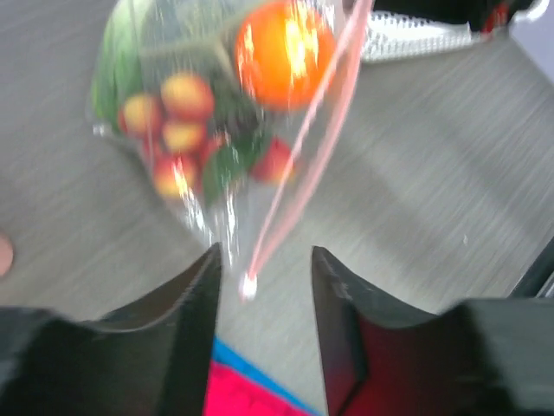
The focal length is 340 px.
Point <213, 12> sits 0.25 m from the camera.
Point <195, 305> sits 0.09 m from the camera.
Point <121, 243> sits 0.37 m from the camera.
